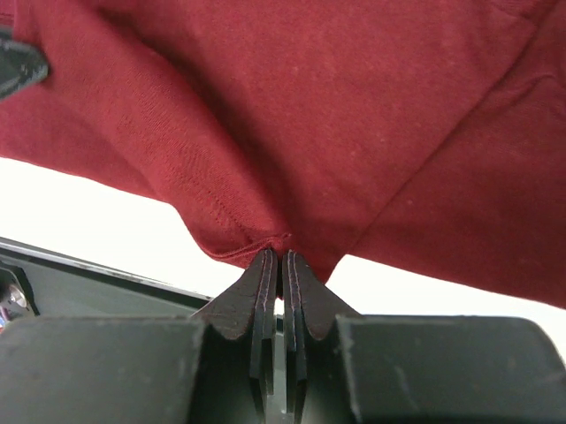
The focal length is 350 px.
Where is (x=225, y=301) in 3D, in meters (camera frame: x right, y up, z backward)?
(-0.014, -0.023, -0.088)

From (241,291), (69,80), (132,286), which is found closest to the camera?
(241,291)

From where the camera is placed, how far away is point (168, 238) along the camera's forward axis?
244mm

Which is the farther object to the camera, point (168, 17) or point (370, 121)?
point (168, 17)

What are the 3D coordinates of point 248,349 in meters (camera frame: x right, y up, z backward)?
(-0.004, -0.018, -0.044)

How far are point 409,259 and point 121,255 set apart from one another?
0.222m

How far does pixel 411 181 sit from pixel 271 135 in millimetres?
66

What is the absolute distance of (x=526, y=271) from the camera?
131 millimetres

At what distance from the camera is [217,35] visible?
0.155 metres

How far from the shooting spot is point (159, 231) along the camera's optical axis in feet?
0.805

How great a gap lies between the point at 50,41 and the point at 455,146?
0.186 metres

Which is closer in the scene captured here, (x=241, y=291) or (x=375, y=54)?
(x=241, y=291)

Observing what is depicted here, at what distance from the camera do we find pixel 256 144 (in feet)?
0.556

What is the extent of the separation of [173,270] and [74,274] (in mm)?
139

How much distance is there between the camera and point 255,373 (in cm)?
5.8

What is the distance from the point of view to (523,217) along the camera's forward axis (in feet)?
0.418

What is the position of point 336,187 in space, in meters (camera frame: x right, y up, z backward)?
(0.026, 0.011, -0.162)

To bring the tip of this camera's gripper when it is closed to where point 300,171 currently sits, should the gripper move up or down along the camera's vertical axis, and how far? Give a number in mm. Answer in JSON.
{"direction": "up", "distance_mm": 37}

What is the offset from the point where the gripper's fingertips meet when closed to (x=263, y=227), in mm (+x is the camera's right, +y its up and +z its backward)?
(-5, 11, -7)

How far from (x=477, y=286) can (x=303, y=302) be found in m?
0.100

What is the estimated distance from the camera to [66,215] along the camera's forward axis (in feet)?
0.962

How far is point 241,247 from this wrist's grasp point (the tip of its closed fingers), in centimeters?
1.9

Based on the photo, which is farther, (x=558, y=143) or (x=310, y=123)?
(x=310, y=123)

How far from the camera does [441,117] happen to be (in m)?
0.124

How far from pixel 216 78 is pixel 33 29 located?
87 mm

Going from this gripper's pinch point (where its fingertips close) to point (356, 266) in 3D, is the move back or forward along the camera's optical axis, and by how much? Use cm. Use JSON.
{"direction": "forward", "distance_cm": 3.4}

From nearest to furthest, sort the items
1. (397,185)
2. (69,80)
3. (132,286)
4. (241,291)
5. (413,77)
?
(241,291)
(413,77)
(397,185)
(69,80)
(132,286)
